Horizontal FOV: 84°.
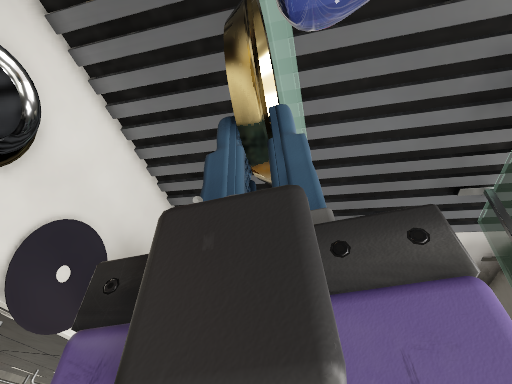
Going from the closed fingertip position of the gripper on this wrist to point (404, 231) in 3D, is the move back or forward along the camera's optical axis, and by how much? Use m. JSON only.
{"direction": "back", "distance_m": 0.088}

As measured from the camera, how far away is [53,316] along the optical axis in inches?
19.52

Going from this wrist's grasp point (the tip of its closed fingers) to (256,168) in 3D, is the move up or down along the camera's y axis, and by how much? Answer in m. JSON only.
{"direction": "down", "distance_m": 0.020}

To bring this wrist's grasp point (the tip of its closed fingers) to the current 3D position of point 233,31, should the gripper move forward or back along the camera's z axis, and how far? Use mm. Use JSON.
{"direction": "back", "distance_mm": 24}

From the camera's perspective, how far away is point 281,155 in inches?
4.50

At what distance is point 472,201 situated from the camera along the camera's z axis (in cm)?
70.9

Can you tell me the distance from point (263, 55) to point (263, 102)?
4.21 inches

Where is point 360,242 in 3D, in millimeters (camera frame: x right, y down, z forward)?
(25, 12, 68)

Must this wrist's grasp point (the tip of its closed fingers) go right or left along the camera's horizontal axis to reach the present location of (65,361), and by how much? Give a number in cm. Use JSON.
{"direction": "left", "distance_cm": 4.4}

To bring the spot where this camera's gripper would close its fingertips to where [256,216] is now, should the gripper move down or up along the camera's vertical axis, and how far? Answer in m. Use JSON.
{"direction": "down", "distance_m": 0.037}

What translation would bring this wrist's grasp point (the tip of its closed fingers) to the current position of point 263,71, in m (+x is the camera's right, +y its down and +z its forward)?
(0.004, -0.058, 0.059)

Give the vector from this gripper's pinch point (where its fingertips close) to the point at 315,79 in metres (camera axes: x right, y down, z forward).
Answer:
(0.111, -0.181, 0.384)

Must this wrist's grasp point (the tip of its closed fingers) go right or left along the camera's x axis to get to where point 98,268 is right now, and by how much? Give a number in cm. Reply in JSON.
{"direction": "left", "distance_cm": 4.7}

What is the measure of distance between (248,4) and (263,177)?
82mm

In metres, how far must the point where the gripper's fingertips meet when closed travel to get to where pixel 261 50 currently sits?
0.083

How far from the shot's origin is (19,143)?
1.423ft

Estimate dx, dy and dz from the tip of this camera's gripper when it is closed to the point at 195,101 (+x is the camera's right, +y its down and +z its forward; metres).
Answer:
(-0.130, -0.161, 0.451)

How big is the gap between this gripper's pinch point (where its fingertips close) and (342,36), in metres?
0.424

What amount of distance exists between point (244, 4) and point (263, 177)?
0.083 m

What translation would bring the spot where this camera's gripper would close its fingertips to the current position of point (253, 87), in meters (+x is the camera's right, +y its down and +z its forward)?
(-0.003, -0.013, -0.033)
